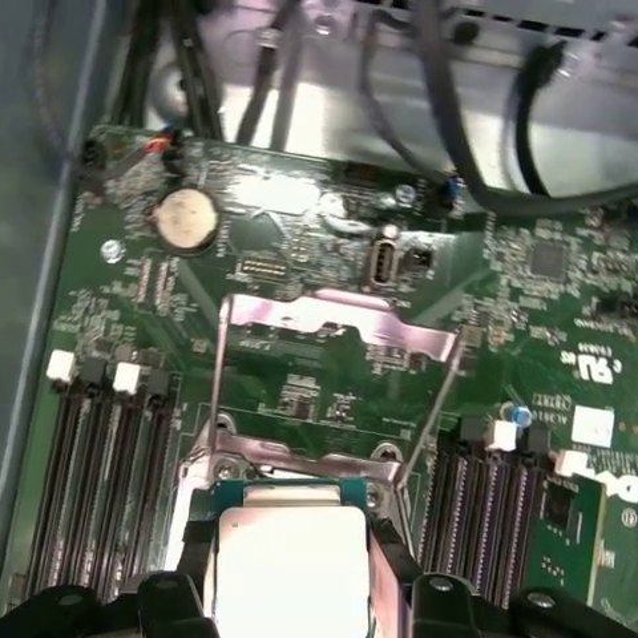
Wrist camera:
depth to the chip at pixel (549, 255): 17.8 cm
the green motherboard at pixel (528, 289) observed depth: 17.8 cm
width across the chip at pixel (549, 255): 1.2 cm
